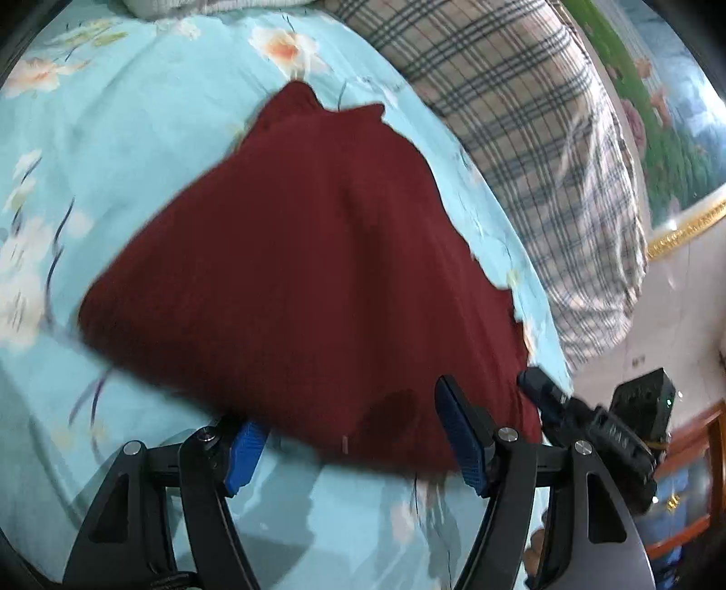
From the lens, the point at (224, 127) is about 5.0 inches away.
In this image, the depth of the point at (149, 223) is roughly 3.2 inches.
Looking through the camera, the point at (217, 93) is about 5.0 inches away.
